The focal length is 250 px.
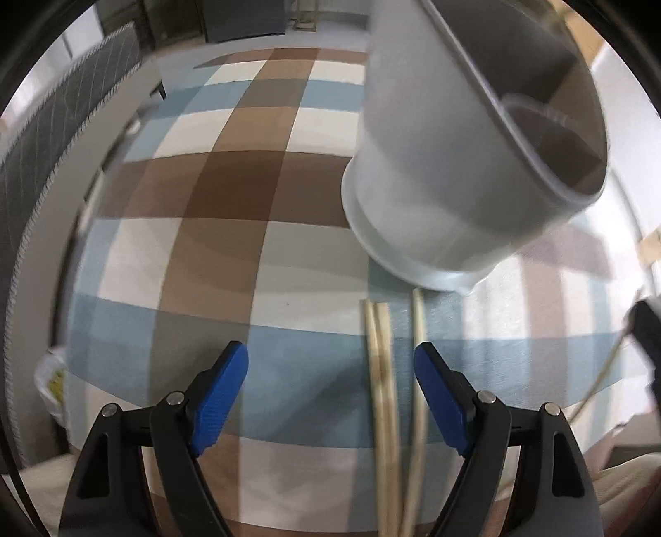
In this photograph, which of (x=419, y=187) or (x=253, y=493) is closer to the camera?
(x=419, y=187)

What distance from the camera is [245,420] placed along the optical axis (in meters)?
0.116

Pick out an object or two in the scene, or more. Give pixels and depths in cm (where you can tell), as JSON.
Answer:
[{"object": "grey sofa", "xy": [54, 136]}, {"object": "checked tablecloth", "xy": [223, 181], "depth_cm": 15.9}, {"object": "white utensil holder", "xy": [454, 165], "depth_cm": 5.9}]

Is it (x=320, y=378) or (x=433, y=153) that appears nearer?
(x=433, y=153)

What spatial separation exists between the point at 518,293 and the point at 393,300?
4.07 inches

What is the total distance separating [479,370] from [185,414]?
15.6 centimetres

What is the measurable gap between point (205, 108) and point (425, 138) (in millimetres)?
239

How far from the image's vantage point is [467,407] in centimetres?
6.7

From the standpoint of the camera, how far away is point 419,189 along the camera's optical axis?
78mm

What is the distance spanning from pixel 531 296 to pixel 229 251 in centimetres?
21.8

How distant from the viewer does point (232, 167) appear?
0.164 m

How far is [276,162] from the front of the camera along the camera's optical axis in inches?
6.58

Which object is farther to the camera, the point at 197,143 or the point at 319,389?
the point at 197,143

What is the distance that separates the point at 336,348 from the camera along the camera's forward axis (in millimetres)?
132

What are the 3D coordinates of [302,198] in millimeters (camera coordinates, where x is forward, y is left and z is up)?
(159, 18, 54)

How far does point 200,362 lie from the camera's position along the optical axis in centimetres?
12.3

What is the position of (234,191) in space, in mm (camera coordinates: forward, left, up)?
(157, 65, 61)

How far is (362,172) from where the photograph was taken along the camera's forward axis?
109 mm
